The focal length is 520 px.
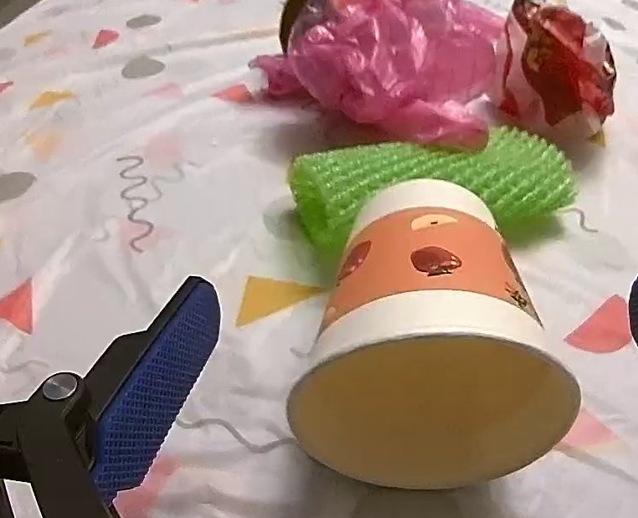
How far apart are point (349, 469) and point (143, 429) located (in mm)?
61

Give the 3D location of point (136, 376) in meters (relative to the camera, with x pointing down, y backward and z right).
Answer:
(0.022, -0.087, -0.033)

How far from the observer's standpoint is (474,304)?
10.8 cm

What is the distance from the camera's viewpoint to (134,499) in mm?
140

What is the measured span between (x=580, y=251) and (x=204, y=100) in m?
0.23

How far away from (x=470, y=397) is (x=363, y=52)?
179mm

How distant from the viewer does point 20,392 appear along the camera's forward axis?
6.24 inches

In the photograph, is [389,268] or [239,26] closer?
[389,268]

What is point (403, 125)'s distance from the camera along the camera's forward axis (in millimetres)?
226

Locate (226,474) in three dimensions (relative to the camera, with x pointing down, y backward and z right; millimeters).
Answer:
(68, -148, -31)

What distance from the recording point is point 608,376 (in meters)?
0.17

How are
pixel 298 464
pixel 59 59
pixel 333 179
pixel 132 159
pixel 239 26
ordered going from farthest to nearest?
pixel 239 26 > pixel 59 59 > pixel 132 159 > pixel 333 179 > pixel 298 464

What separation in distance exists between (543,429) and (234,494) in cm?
9.1

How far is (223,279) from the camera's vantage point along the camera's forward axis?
203mm

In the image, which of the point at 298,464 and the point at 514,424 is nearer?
the point at 514,424

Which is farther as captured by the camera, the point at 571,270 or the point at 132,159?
the point at 132,159

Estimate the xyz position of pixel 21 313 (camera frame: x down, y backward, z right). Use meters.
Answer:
(0.029, -0.184, -0.122)

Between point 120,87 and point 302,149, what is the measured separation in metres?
0.14

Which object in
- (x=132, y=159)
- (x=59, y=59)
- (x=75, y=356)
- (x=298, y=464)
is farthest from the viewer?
(x=59, y=59)

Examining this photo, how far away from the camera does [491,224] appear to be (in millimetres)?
156

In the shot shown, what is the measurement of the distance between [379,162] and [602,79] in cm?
16.0

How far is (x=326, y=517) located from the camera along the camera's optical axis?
0.457 feet

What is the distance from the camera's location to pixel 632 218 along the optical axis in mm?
230
